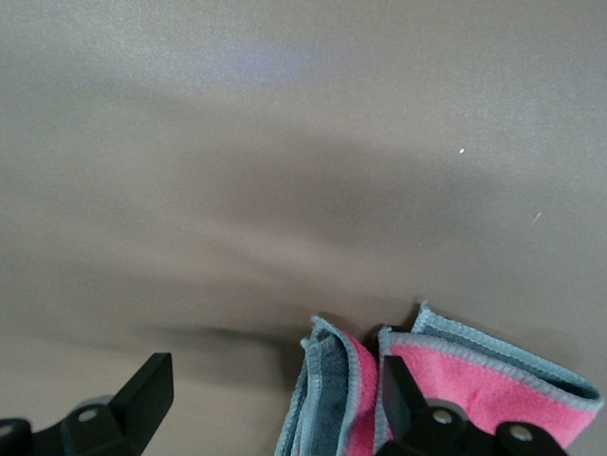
The camera is separated from the towel seen at (475, 389) by 18.7 centimeters.
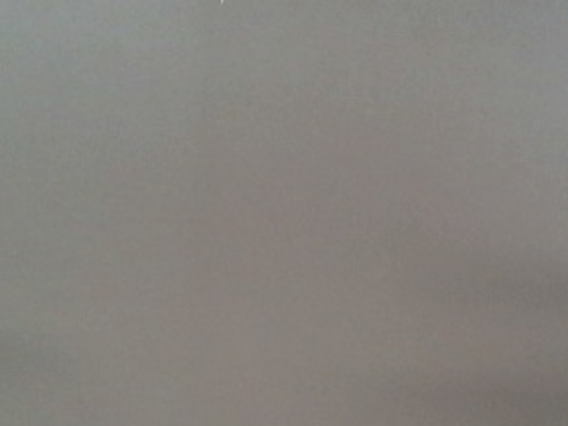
The camera is separated from the spot at (430, 32) by 54.0 centimeters.
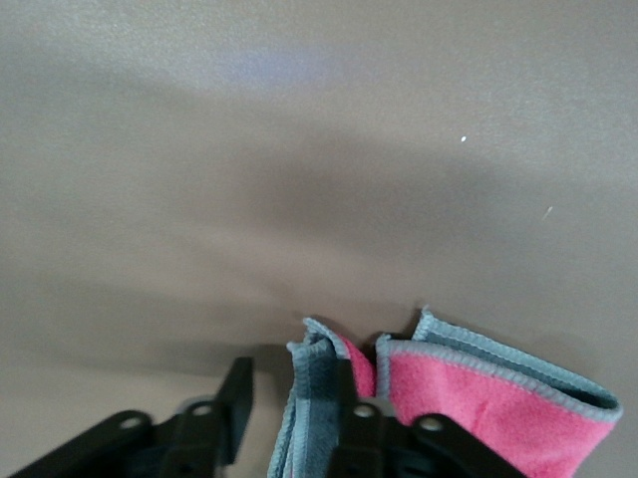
The camera is separated from the towel seen at (478, 399) by 18.1 centimeters.
